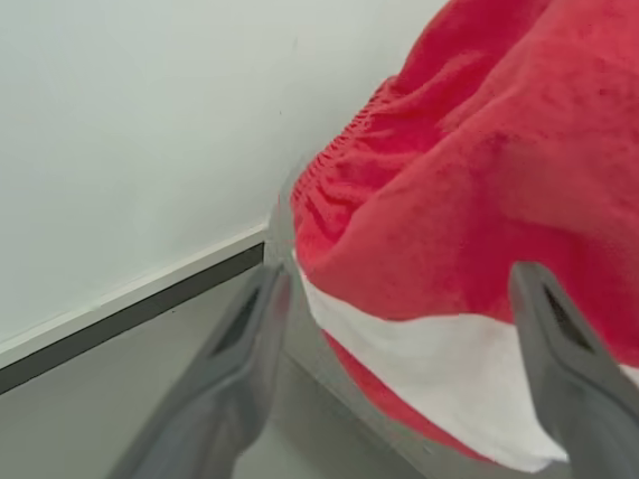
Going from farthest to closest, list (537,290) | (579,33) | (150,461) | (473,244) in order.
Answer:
(473,244)
(579,33)
(537,290)
(150,461)

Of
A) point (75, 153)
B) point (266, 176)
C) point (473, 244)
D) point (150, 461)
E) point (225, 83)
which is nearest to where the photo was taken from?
point (150, 461)

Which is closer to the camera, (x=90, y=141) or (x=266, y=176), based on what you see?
(x=90, y=141)

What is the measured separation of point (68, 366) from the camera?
0.75 m

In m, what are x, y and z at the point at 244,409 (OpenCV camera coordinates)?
(-0.011, 0.026, 0.085)

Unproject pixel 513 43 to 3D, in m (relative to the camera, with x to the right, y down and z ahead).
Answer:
(0.062, -0.063, 0.167)

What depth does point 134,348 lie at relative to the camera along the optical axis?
0.78 m

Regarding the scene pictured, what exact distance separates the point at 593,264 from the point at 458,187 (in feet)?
0.14

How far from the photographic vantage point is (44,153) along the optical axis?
24.02 inches

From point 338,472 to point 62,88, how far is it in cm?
51.1

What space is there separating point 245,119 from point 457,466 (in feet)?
1.70

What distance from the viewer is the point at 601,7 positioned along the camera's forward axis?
12.4 centimetres

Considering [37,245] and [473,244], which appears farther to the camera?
[37,245]

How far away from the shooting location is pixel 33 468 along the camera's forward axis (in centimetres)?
63.5

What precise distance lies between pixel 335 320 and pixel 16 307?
603 millimetres

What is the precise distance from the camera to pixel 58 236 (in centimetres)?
66.6

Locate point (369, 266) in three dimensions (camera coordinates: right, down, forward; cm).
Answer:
(1.6, 0.9, 17.2)

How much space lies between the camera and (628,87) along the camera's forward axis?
0.12 meters

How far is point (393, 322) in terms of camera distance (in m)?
0.18

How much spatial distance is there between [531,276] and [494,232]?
2.08 inches

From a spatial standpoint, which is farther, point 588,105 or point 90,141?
point 90,141

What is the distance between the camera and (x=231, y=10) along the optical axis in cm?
66.7

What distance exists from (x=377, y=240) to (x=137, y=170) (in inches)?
22.96
